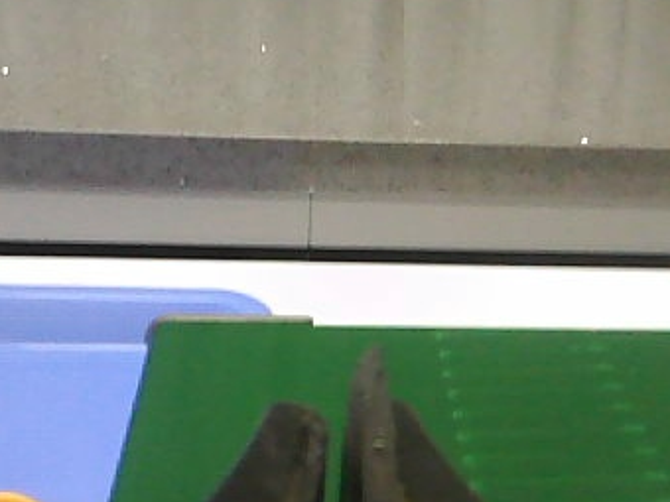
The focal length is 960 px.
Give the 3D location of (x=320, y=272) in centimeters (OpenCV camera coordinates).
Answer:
(-1.0, 1.5, 65.3)

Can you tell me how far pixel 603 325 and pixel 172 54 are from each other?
0.384 meters

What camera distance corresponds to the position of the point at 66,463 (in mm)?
478

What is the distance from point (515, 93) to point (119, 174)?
0.293 metres

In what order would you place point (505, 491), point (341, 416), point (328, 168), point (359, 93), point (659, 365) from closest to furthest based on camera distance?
point (505, 491), point (341, 416), point (659, 365), point (328, 168), point (359, 93)

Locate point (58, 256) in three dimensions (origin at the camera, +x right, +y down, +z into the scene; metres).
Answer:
(-0.188, 0.004, 0.659)

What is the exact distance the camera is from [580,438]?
0.405 m

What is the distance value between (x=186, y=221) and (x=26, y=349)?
141 millimetres

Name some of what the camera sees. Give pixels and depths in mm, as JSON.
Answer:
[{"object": "green conveyor belt", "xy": [598, 436], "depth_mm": 406}]

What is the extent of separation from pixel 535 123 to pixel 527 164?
1.78 inches

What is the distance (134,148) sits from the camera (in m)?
0.615

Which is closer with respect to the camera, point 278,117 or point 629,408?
point 629,408

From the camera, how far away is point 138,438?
40.0 centimetres

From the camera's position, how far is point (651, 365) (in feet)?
1.477

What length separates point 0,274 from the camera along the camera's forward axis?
2.078 ft

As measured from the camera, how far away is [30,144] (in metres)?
0.612

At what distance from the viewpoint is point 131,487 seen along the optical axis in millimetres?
373
